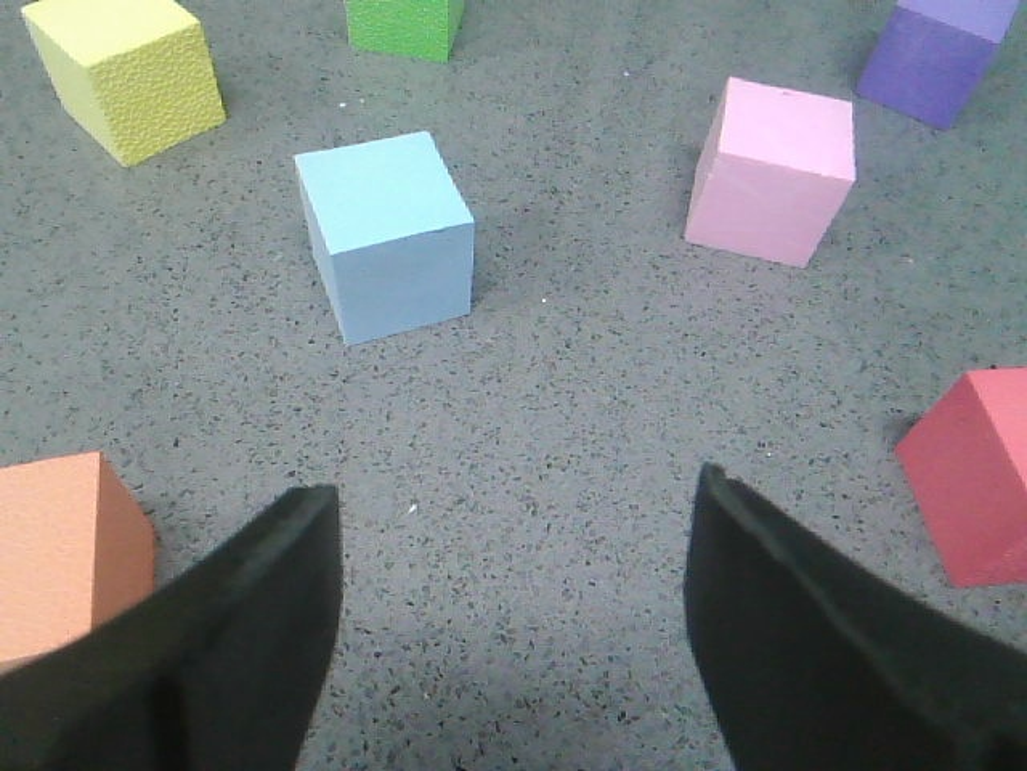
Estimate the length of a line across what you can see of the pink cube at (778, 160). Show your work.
Real size ≈ 8.2 cm
Endpoints: (756, 257), (794, 91)
Apparent size = √((794 - 756)² + (257 - 91)²) = 170 px
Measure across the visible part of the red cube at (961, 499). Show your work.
Real size ≈ 8.0 cm
Endpoints: (961, 376), (961, 585)
Apparent size = 585 - 376 = 209 px
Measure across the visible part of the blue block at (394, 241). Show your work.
Real size ≈ 8.3 cm
Endpoints: (373, 141), (413, 328)
Apparent size = √((413 - 373)² + (328 - 141)²) = 191 px
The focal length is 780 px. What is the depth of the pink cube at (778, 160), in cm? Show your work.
Distance = focal length · real size / apparent size = 780 · 8.2 / 170 = 37.6 cm
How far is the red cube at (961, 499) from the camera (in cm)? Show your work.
Distance = focal length · real size / apparent size = 780 · 8.0 / 209 = 29.9 cm
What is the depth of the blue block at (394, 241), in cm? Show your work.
Distance = focal length · real size / apparent size = 780 · 8.3 / 191 = 33.9 cm
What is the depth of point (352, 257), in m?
0.309
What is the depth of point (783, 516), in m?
0.100
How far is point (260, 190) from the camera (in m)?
0.405
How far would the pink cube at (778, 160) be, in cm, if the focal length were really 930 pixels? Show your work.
Distance = focal length · real size / apparent size = 930 · 8.2 / 170 = 44.9 cm
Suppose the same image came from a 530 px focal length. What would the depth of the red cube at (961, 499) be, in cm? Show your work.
Distance = focal length · real size / apparent size = 530 · 8.0 / 209 = 20.3 cm
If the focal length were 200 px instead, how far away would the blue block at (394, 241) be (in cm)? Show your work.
Distance = focal length · real size / apparent size = 200 · 8.3 / 191 = 8.7 cm
